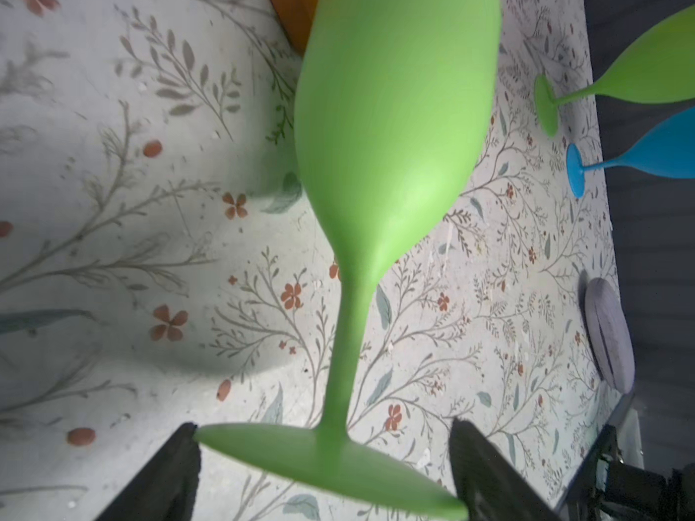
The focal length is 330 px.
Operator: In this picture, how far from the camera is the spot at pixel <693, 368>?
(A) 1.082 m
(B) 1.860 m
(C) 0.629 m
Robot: C
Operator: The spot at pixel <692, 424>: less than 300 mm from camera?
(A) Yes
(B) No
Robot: B
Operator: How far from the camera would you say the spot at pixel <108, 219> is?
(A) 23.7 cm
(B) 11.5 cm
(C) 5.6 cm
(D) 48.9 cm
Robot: B
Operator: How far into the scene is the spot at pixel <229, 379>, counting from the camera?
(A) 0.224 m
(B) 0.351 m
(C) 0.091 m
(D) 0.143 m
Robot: D
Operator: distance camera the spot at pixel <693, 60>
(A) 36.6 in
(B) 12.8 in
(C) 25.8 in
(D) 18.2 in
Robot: B
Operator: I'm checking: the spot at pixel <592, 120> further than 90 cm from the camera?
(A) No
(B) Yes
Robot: A
